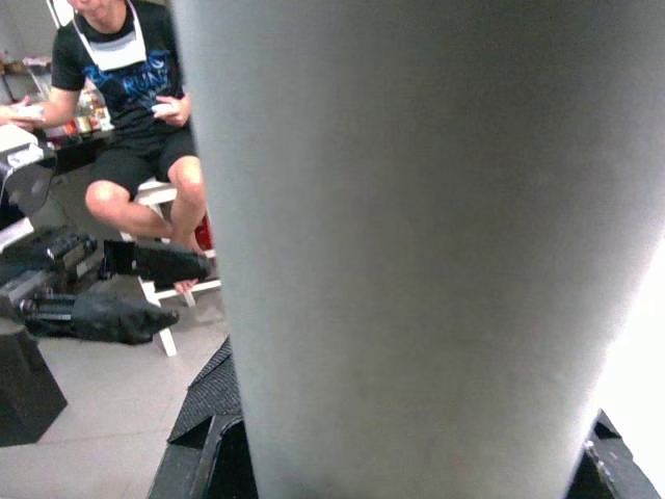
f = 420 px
Q1. What's the z-distance of point 276,46 from the camera?
A1. Point 276,46 sits about 4.5 cm away.

Q2. Compared with point 203,424, is point 444,58 farther from the camera?
A2. No

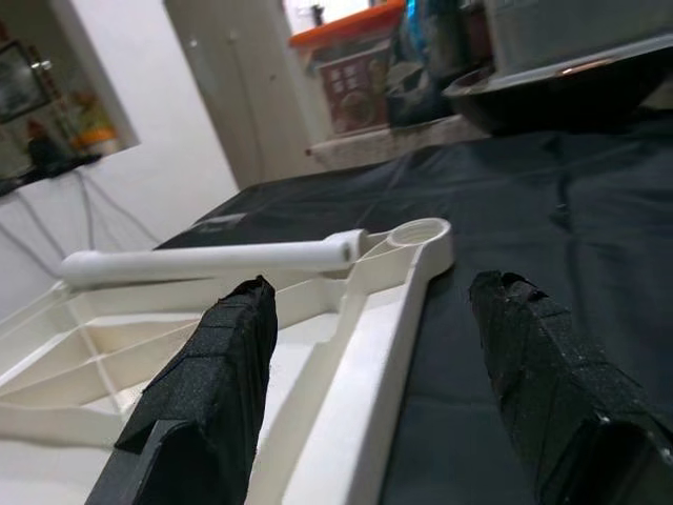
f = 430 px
Q3. What's the z-distance of point 370,83 from the camera?
A3. Point 370,83 sits about 101.0 cm away.

Q4. Compared with point 541,224, is point 406,209 farther from the camera?
A4. Yes

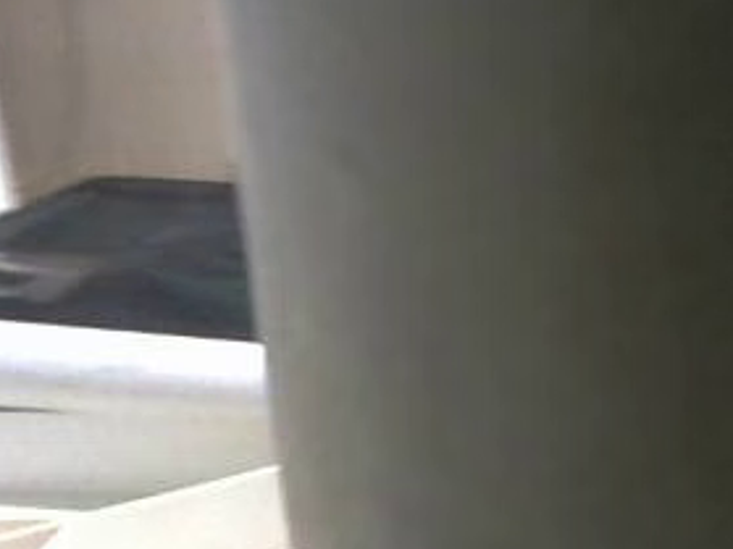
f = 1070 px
Q5. What's the z-distance of point 618,30 from the camera?
A5. Point 618,30 sits about 6.1 cm away.

